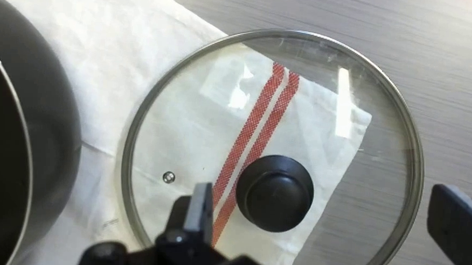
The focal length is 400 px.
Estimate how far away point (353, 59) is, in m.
0.311
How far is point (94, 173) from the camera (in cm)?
34.3
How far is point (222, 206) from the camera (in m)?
0.342
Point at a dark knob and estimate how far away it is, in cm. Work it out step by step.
Pixel: (273, 183)
Edges: (240, 175), (308, 209)
Size in pixels = √((308 - 240)² + (209 - 175)²) = 76 px
True size ≈ 5.6 cm
Distance from the camera = focal length × true size / size in pixels = 400 × 5.6 / 76 = 29.5 cm
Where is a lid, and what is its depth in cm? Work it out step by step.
Pixel: (273, 119)
Edges: (136, 115), (421, 190)
Size in pixels = √((421 - 136)² + (190 - 115)²) = 295 px
True size ≈ 24.3 cm
Distance from the camera = focal length × true size / size in pixels = 400 × 24.3 / 295 = 32.9 cm
